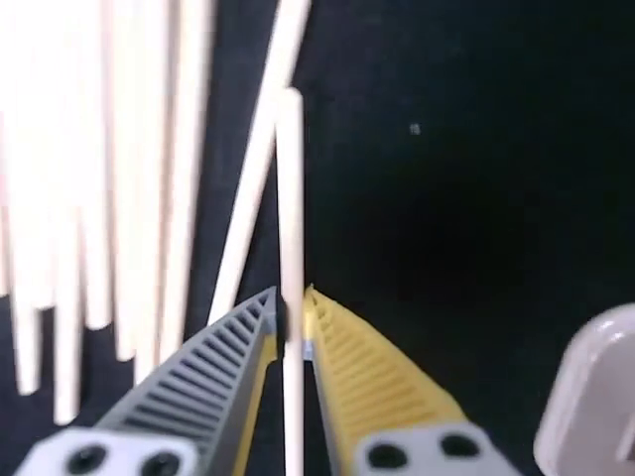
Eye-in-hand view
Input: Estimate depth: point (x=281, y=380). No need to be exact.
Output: 5 inches
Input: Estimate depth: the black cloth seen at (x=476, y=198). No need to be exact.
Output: 4 inches
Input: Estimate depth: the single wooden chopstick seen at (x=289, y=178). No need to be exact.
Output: 4 inches
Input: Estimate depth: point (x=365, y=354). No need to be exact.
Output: 4 inches
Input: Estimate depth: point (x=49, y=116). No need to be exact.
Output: 4 inches
